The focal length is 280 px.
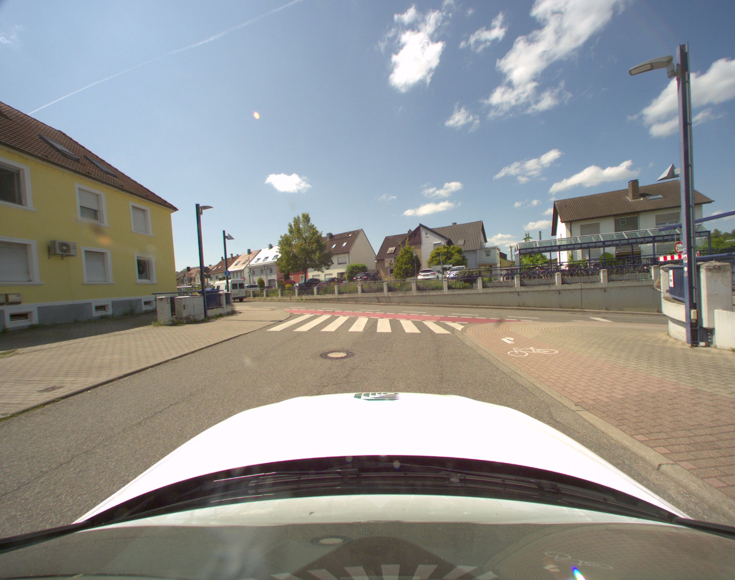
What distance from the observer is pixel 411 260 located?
128 ft

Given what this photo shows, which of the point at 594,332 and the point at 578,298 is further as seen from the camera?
the point at 578,298

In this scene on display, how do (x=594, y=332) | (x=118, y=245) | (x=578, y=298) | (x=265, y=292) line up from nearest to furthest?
(x=594, y=332)
(x=118, y=245)
(x=578, y=298)
(x=265, y=292)

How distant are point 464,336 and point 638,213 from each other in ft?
120

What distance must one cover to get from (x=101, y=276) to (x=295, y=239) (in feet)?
60.4

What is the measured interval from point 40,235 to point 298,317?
11.2 meters

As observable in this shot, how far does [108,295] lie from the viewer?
1457 centimetres

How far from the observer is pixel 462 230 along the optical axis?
4324 cm

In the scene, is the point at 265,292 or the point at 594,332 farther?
the point at 265,292

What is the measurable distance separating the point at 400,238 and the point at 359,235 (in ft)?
31.1

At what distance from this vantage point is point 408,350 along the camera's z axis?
6531 millimetres

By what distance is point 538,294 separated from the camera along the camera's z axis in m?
19.5

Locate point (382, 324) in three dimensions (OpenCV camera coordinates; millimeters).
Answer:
(409, 1463, 11420)

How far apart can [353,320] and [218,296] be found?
8175mm

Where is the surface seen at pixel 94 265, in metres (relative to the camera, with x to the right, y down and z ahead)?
(-14.25, -1.16, 14.09)

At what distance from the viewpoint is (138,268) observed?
16.9 m

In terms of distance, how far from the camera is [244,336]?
29.1 feet

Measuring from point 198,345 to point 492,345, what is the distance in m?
7.67

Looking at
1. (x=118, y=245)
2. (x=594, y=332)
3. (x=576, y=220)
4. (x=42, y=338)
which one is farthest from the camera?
(x=576, y=220)

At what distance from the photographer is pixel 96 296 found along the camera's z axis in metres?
13.9

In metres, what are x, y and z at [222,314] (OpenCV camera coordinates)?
(-8.17, 1.42, 14.95)

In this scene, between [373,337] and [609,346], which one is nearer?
[609,346]

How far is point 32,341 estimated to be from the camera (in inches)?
333
